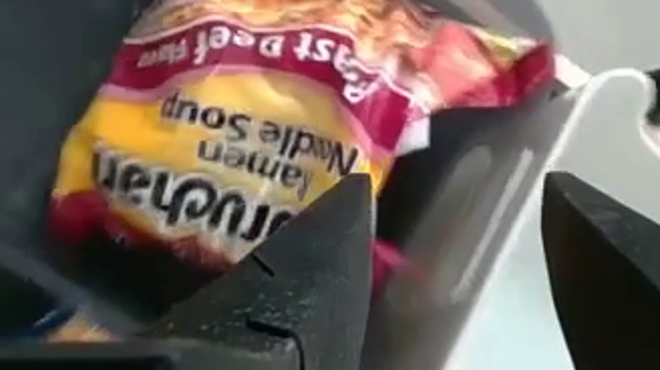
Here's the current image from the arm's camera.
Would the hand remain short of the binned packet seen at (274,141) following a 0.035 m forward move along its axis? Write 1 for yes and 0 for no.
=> 1
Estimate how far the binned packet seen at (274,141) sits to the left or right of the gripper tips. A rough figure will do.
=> left: 5 cm
